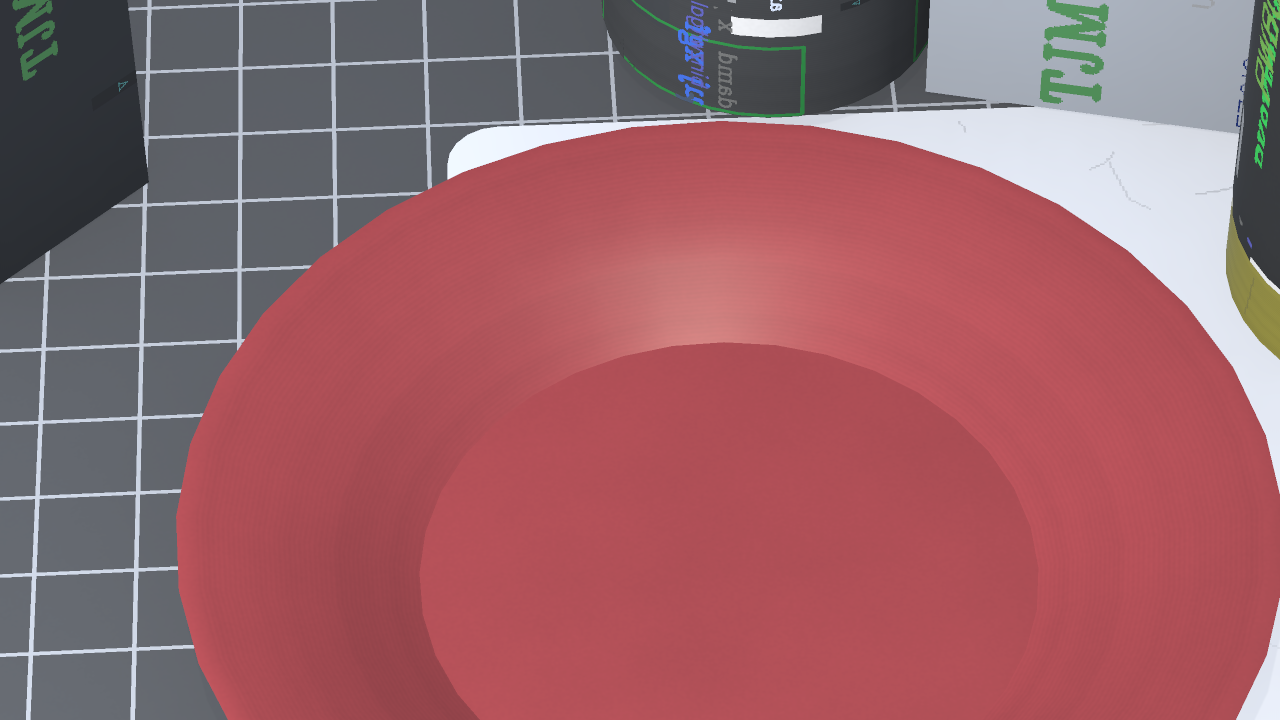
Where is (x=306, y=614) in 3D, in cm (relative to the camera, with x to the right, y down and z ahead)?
(-5.4, 4.2, 79.2)

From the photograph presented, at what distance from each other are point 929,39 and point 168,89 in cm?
14.0

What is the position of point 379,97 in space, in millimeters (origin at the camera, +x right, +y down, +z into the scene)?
(-48, -48, 892)

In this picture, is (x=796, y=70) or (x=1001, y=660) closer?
(x=1001, y=660)

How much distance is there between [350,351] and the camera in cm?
82.9

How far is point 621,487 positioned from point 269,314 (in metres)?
0.07

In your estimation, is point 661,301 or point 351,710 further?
point 661,301

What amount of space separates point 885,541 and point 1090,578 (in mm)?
35

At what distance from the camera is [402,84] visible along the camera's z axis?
894 millimetres

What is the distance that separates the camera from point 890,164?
85.3 centimetres

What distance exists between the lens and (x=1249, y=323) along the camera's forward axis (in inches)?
33.45

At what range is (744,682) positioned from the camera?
0.79 m

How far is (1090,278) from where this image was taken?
2.740 ft

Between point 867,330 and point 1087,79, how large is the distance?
7.2 cm

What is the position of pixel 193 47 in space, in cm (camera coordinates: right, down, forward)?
(-8.3, -5.8, 90.1)

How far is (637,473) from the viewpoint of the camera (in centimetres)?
82.3

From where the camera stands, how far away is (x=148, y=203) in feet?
2.87

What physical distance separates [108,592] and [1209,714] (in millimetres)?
185

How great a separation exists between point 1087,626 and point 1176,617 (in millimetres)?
15

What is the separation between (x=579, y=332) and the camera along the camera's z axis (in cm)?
84.2
